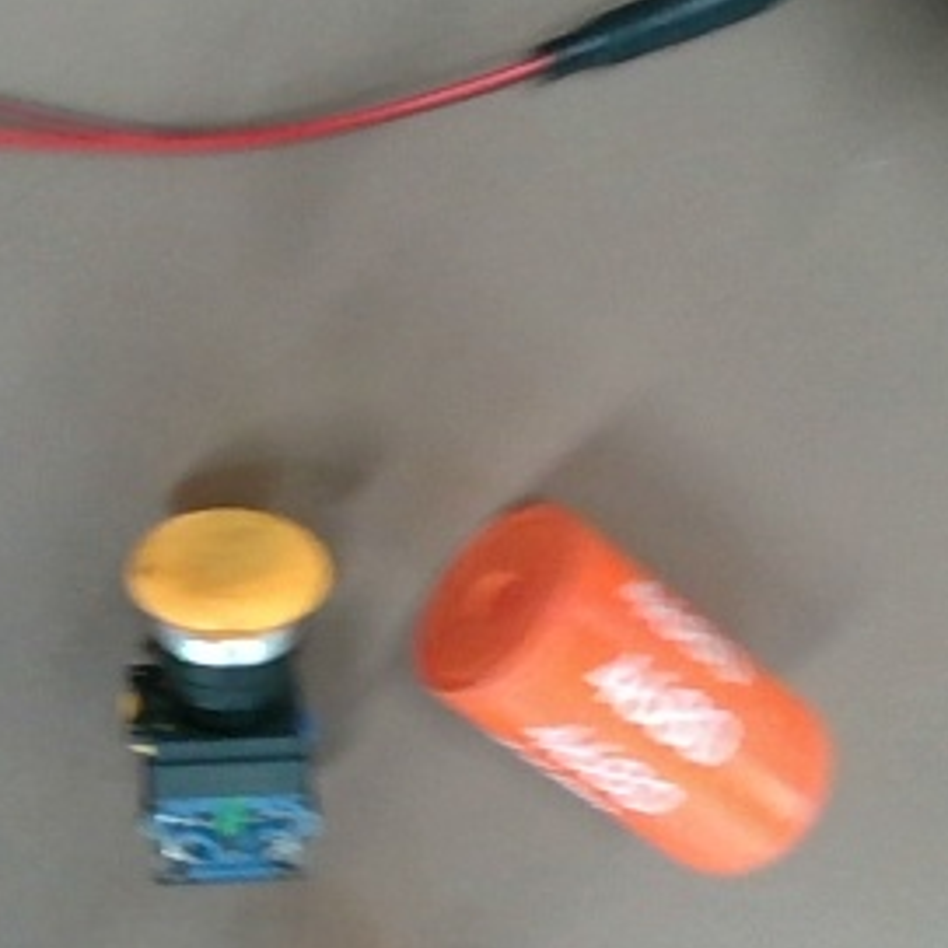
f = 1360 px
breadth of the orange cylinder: 4.3 centimetres
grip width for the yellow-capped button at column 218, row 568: 4.0 centimetres
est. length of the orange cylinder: 9.1 centimetres
